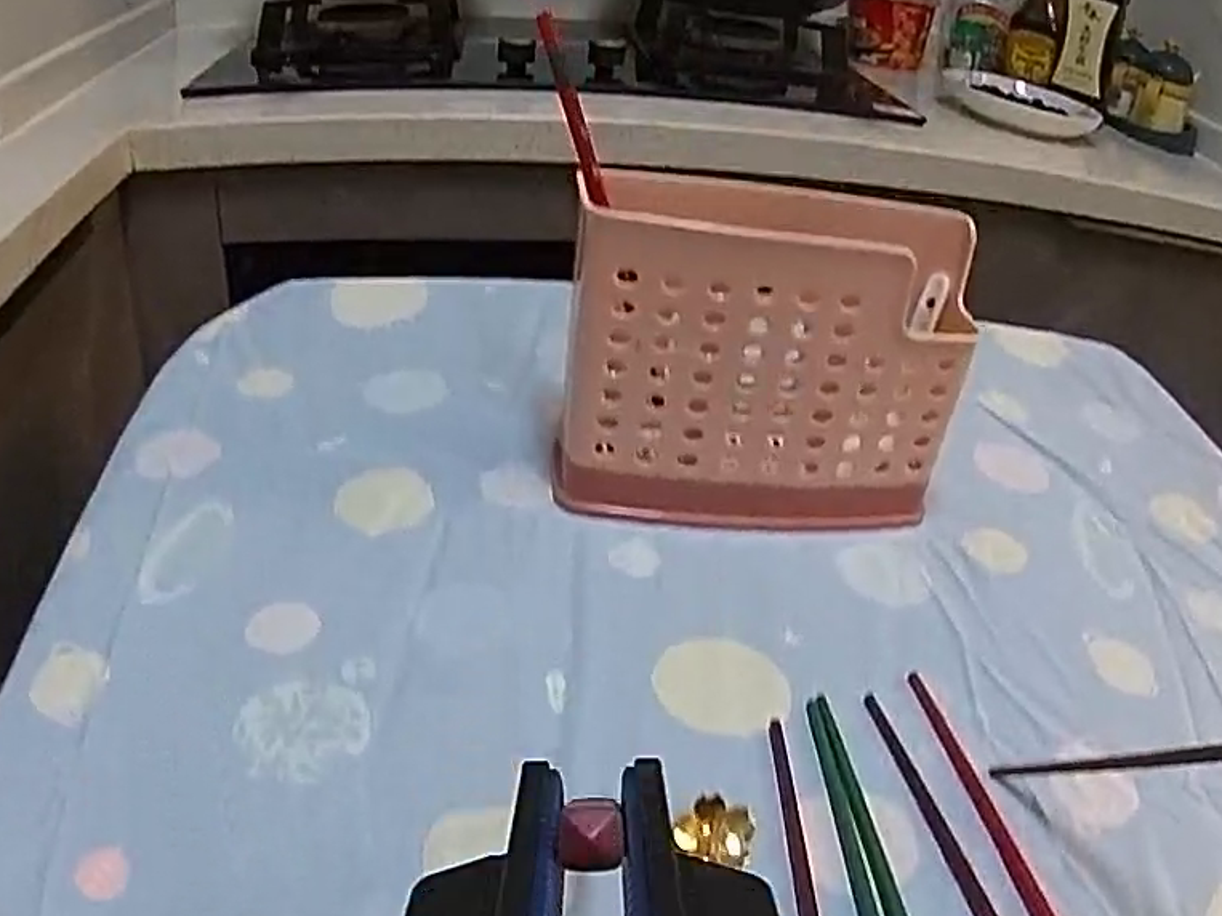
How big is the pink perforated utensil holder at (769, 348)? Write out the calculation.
Real size ≈ 15.9 cm
Opposite edges: (753, 528), (785, 187)
Size in pixels = √((785 - 753)² + (528 - 187)²) = 342 px
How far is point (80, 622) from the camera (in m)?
0.367
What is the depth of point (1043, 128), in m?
0.958
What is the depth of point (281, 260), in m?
0.864
